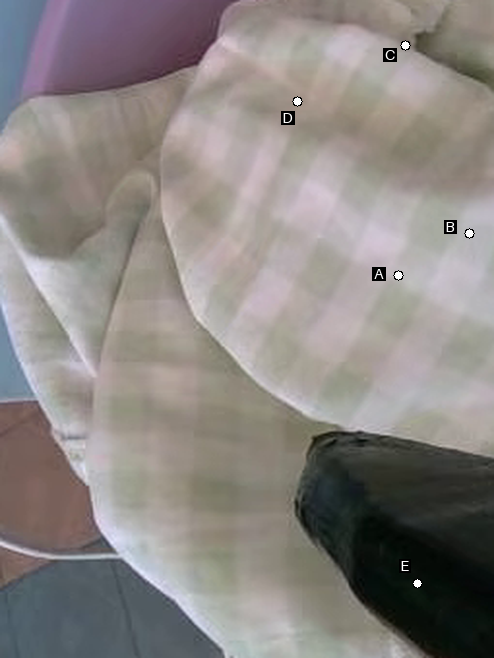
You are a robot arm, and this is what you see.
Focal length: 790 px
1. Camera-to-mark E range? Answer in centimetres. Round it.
Looks like 7 centimeters.
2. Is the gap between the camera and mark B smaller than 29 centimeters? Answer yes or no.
yes
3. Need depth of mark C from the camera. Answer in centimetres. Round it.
I'd say 21 centimeters.
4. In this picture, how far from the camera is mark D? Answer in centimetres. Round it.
Looks like 22 centimeters.
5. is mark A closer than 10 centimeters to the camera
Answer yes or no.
no
